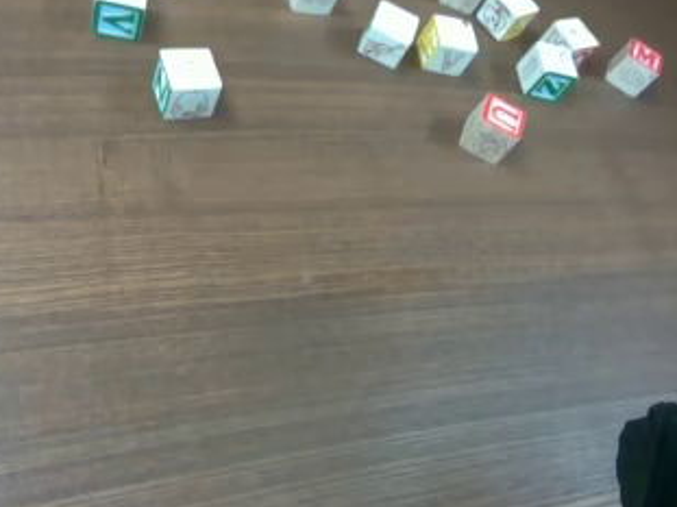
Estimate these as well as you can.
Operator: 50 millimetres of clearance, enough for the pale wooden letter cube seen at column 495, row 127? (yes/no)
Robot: Yes.
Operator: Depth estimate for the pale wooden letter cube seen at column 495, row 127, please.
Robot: 46.0 centimetres.
